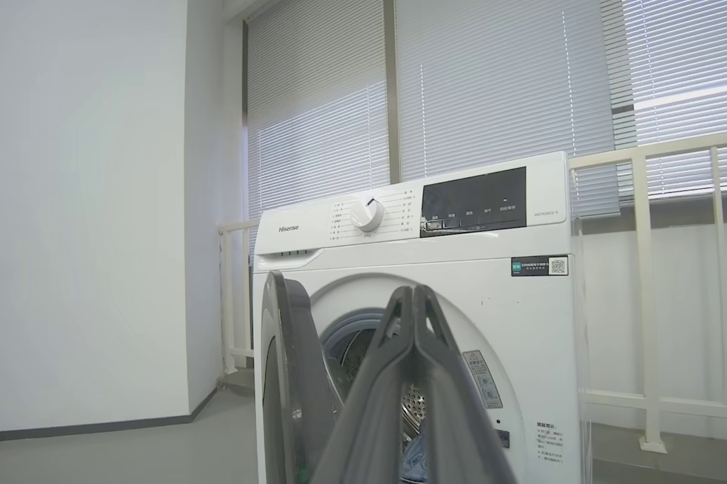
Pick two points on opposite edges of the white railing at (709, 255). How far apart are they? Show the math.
Real size ≈ 79.8 cm
Edge pixels: (701, 135), (722, 417)
Apparent size = sqrt((722 - 701)^2 + (417 - 135)^2) = 283 px
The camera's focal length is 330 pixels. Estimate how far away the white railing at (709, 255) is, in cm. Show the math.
Depth = focal length * real size / apparent size = 330 * 79.8 / 283 = 93.1 cm
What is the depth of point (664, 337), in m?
0.988
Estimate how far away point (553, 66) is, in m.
1.067
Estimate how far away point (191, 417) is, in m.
1.566
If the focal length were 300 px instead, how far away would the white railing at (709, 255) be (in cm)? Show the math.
Depth = focal length * real size / apparent size = 300 * 79.8 / 283 = 84.6 cm
